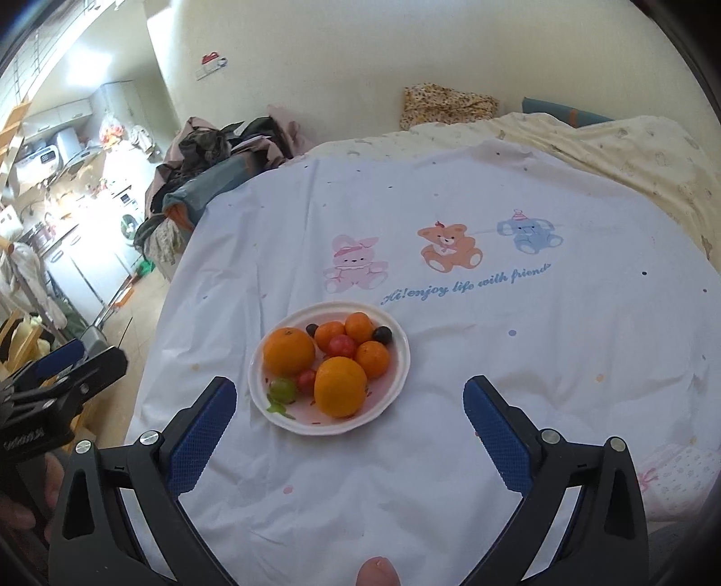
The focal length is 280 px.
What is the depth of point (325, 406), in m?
0.263
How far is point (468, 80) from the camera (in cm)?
118.4
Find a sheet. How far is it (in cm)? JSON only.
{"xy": [536, 275], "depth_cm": 34.4}
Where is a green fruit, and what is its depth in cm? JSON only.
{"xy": [284, 391], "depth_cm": 29.9}
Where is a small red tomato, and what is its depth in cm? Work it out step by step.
Pixel: (341, 345)
Edge pixels: (329, 344), (356, 347)
Span in pixels = √((356 - 329)² + (347 - 344)²) = 27 px
Physical span ≈ 3.1 cm
Depth = focal length × physical span / span in pixels = 280 × 3.1 / 27 = 32.1 cm
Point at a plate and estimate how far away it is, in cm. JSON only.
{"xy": [301, 418], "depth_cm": 28.5}
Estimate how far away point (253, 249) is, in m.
0.570
